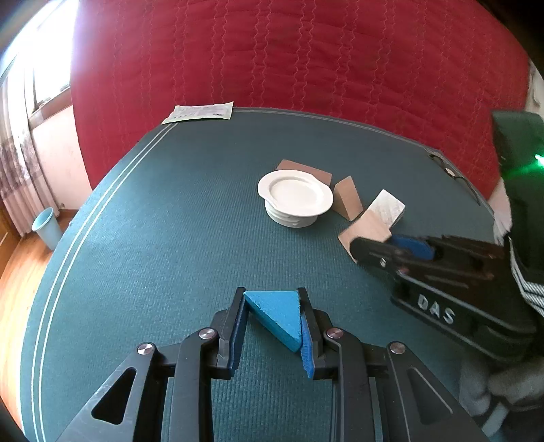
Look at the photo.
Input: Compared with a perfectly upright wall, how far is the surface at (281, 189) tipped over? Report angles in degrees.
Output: 89 deg
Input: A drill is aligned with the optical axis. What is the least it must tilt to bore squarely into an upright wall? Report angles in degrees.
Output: 44 deg
